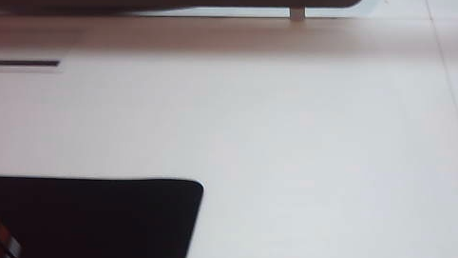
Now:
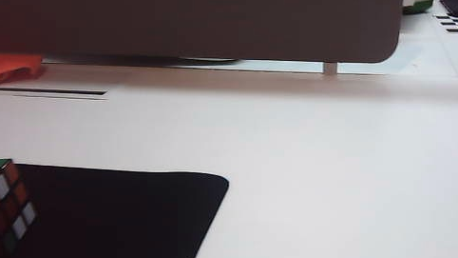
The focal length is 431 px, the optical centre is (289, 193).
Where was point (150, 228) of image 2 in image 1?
[134, 252]
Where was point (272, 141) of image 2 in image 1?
[241, 126]
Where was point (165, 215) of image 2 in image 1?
[146, 235]
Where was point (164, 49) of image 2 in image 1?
out of view
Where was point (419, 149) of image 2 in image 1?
[387, 130]
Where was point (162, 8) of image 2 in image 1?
out of view
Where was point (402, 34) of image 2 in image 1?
out of view
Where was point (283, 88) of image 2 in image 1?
[248, 44]
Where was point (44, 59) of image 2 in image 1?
out of view
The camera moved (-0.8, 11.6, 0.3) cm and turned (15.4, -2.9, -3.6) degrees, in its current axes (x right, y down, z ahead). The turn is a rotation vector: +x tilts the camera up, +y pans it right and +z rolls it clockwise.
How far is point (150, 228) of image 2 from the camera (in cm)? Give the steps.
Same point in image 1: (134, 252)
Lens distortion: small
Corrected for the turn = (134, 252) rotated by (-15.4, 2.9, 3.6) degrees = (141, 365)
Disparity in y = 365 - 228 = 137 px
Pixels from centre = 365 - 193 = 172 px
Depth = (focal length * move down - pixels from centre * move ahead) / disparity = (431 * 11.6 - 172 * 0.3) / 137 = (4999.6 - 51.6) / 137 = 4948 / 137 = 36.1 cm
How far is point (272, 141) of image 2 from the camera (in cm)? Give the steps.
Same point in image 1: (241, 126)
Lens distortion: small
Corrected for the turn = (241, 126) rotated by (-15.4, 2.9, 3.6) degrees = (264, 240)
Disparity in y = 240 - 141 = 99 px
Pixels from centre = 240 - 193 = 47 px
Depth = (focal length * move down - pixels from centre * move ahead) / disparity = (431 * 11.6 - 47 * 0.3) / 99 = (4999.6 - 14.1) / 99 = 4985.5 / 99 = 50.4 cm
